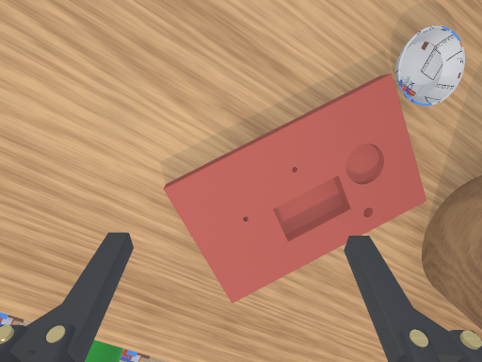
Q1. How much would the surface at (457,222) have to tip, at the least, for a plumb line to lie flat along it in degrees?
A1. 6

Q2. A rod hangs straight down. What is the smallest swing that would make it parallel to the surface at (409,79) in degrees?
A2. 90

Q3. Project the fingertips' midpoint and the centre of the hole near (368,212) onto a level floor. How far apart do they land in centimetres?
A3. 15

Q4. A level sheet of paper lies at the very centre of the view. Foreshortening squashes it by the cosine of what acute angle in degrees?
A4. 17

